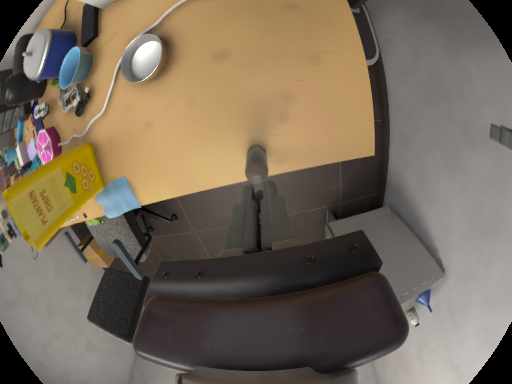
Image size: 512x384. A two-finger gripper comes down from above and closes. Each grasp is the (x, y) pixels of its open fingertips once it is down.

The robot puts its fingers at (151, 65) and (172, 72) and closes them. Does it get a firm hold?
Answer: Yes

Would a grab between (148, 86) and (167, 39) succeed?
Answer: No

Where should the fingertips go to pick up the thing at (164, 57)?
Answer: [[155, 61], [173, 65]]

